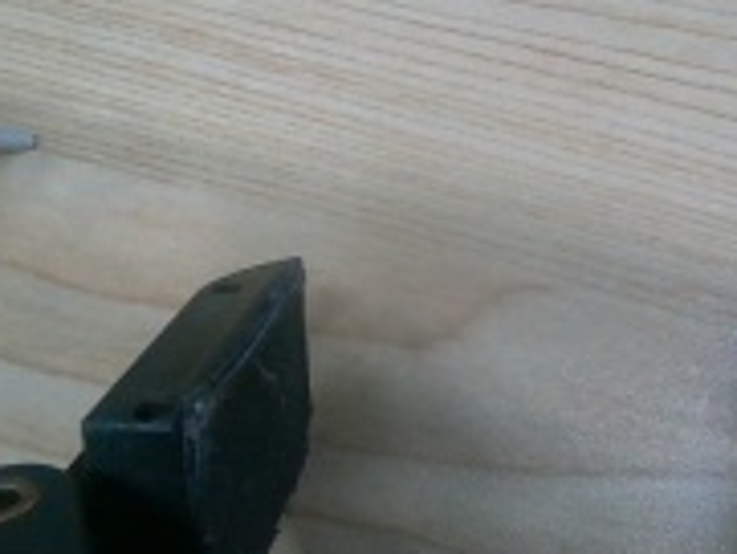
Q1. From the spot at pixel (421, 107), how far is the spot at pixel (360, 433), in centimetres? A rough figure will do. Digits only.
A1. 5

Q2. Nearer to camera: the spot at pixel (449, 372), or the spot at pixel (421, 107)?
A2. spot at pixel (449, 372)

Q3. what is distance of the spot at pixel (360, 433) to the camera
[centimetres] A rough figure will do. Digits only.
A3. 11

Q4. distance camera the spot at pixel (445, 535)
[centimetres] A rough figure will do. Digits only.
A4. 10

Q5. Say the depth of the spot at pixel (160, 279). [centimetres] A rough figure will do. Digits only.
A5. 12

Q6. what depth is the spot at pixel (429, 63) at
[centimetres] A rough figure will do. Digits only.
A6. 14

